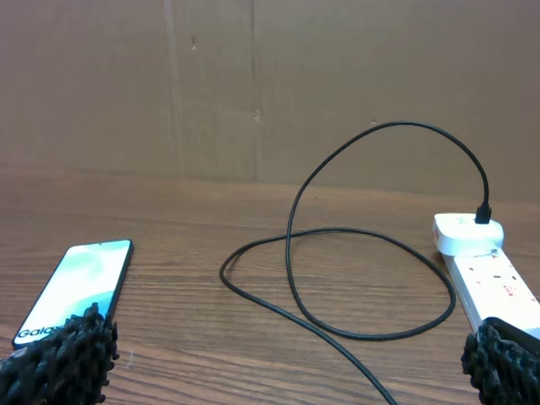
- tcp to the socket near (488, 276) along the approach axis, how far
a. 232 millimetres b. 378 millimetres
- a.
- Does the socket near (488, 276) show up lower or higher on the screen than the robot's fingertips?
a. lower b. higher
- b.
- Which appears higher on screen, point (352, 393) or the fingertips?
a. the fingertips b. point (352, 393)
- a.
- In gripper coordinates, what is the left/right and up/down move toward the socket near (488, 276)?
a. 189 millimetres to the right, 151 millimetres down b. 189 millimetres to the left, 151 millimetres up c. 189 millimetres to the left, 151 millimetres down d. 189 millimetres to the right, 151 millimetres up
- a.
